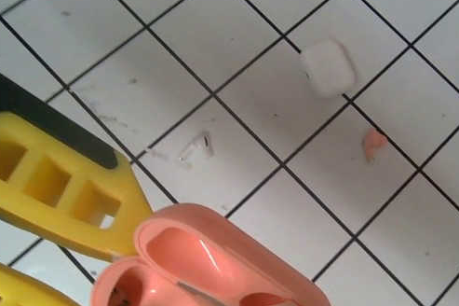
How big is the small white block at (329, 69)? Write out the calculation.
Actual span ~ 5.6 cm
Edge pixels: (318, 43), (339, 94)
Span in pixels = sqrt((339 - 318)**2 + (94 - 43)**2) = 55 px
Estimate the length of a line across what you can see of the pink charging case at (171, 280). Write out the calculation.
Actual span ~ 4.7 cm
Edge pixels: (91, 299), (276, 256)
Span in pixels = sqrt((276 - 91)**2 + (299 - 256)**2) = 190 px
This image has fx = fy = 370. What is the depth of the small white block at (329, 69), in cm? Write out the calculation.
Distance from the camera = focal length * actual span / span in pixels = 370 * 5.6 / 55 = 37.7 cm
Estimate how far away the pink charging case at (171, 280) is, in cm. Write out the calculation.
Distance from the camera = focal length * actual span / span in pixels = 370 * 4.7 / 190 = 9.2 cm
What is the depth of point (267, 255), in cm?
9.4
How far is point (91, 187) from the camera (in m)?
0.094
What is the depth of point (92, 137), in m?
0.094
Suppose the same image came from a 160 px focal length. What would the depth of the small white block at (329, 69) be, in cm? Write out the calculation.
Distance from the camera = focal length * actual span / span in pixels = 160 * 5.6 / 55 = 16.3 cm
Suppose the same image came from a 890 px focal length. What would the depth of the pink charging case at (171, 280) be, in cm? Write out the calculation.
Distance from the camera = focal length * actual span / span in pixels = 890 * 4.7 / 190 = 22.0 cm
